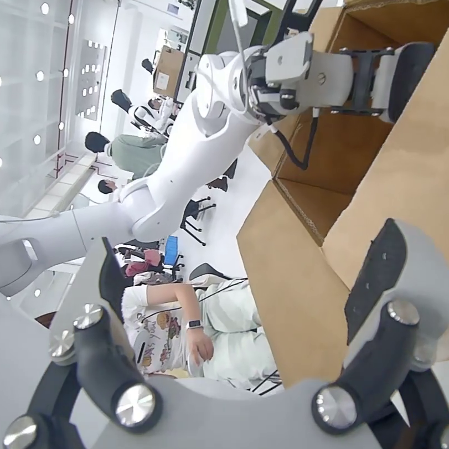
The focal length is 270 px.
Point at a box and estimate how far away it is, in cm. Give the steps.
Position in the image: (168, 69)
Edges: (161, 95), (173, 49)
Span in pixels = sqrt((173 - 161)**2 + (95 - 49)**2) = 48 px
True span ~ 34.0 cm
Depth = focal length * true span / span in pixels = 270 * 34.0 / 48 = 191.2 cm
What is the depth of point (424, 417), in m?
0.065
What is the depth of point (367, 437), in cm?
5.1
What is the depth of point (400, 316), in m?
0.069
